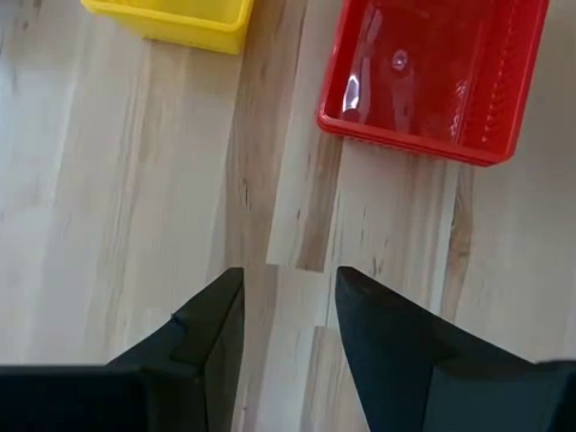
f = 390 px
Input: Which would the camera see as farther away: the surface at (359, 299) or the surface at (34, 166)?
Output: The surface at (34, 166)
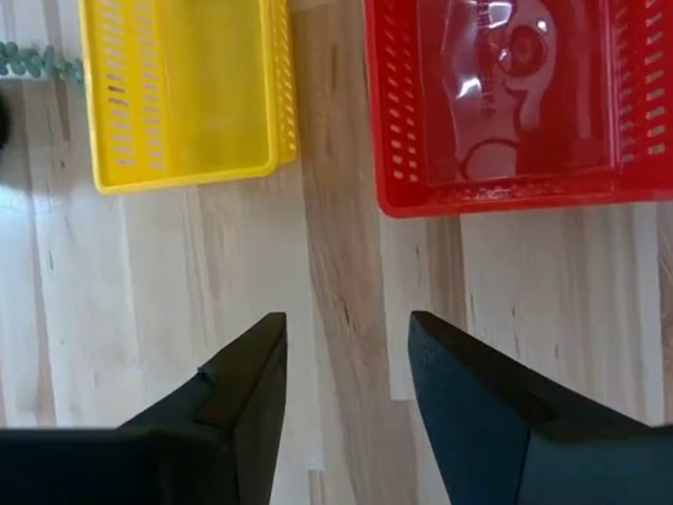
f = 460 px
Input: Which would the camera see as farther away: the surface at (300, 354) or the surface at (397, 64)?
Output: The surface at (300, 354)
